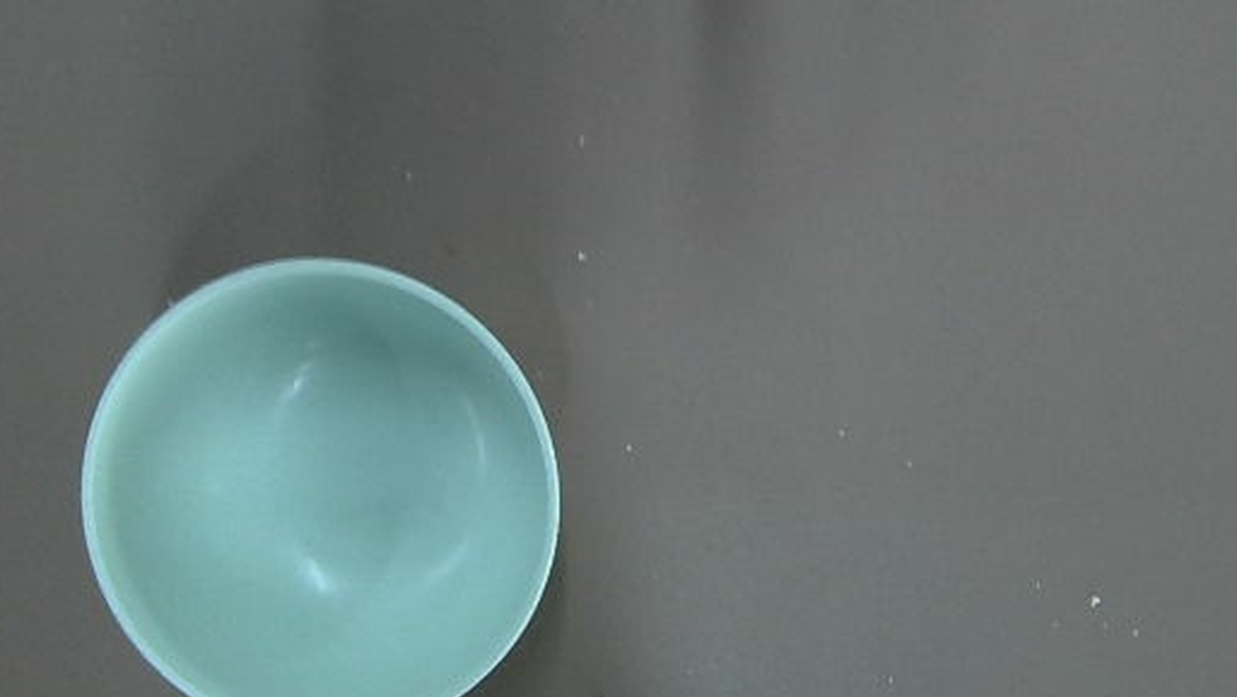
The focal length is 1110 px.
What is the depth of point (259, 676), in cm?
33.0
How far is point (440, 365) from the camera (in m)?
0.350
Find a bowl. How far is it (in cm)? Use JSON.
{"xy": [319, 476], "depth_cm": 36.2}
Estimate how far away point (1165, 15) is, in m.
0.353
